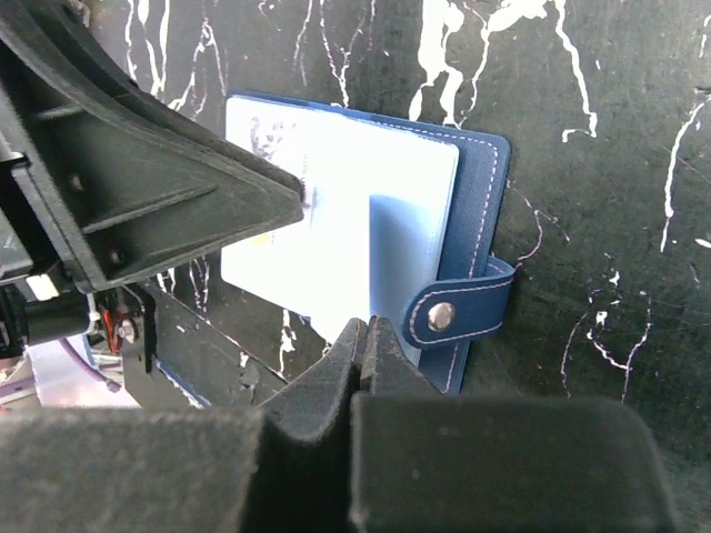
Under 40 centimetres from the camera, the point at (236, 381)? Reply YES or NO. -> YES
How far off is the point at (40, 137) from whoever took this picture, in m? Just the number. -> 0.164
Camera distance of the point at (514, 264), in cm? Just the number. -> 16.4
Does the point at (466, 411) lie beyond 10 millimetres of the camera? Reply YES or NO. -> YES
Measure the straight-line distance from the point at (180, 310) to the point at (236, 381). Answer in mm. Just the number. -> 73
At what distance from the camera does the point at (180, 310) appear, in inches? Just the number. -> 13.8
